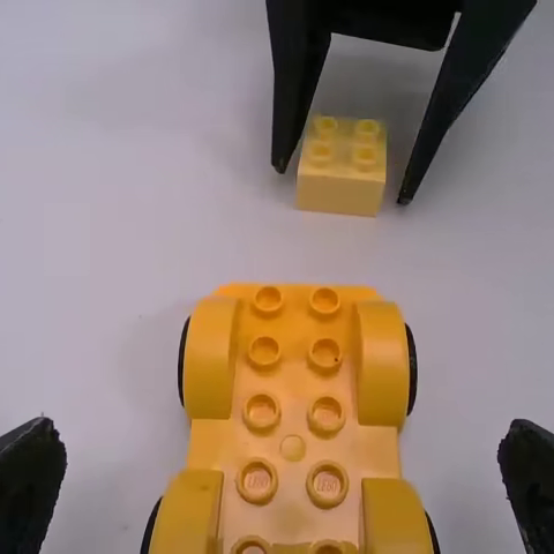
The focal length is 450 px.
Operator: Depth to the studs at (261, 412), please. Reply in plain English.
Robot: Relative to the camera, the studs at (261, 412) sits at a depth of 4.5 inches.
